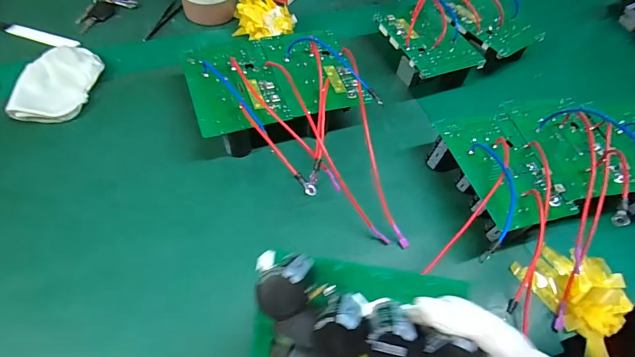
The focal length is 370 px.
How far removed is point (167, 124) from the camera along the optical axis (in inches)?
19.27

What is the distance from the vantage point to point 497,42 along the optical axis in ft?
1.851

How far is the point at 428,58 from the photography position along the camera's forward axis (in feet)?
1.750

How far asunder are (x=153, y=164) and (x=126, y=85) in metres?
0.150

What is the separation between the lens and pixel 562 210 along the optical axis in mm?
406

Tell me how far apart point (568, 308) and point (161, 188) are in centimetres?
46.6

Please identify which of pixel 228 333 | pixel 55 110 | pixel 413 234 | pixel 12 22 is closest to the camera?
pixel 228 333

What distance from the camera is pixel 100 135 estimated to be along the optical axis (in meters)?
0.480

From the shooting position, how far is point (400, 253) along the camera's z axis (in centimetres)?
42.1

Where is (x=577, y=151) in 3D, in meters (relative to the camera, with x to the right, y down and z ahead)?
(0.321, -0.033, 0.452)

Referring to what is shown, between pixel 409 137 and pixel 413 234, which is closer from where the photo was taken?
pixel 413 234

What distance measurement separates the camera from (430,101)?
562mm

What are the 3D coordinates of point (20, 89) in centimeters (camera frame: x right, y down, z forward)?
(-38.8, -11.6, 48.0)

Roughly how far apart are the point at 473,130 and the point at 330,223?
21.3 cm

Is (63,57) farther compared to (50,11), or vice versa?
(50,11)

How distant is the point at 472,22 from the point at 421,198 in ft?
1.058

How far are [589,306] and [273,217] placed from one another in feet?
1.130

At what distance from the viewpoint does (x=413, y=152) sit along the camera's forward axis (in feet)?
1.631

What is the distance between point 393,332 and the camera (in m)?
0.231

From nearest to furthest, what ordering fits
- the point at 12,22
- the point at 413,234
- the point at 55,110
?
the point at 413,234
the point at 55,110
the point at 12,22

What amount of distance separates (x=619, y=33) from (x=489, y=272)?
0.618 metres

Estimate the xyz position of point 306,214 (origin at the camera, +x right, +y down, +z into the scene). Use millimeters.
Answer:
(-13, 44, 448)

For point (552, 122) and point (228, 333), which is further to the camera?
point (552, 122)
